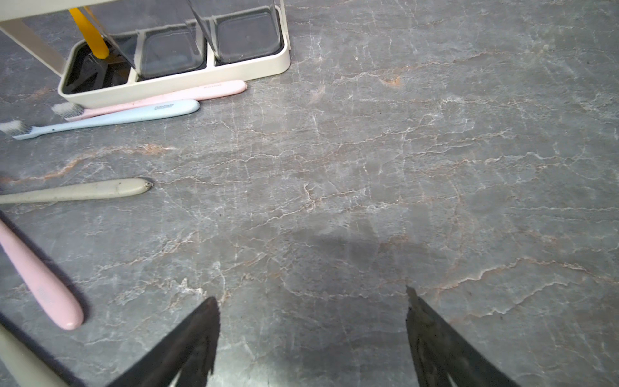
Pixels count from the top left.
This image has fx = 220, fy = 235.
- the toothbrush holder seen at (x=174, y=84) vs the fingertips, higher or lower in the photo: higher
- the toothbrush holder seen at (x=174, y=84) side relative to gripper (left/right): left
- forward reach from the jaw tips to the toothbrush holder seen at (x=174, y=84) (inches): 6.8
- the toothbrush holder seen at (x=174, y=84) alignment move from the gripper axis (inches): 5.4 to the left, then 3.1 up
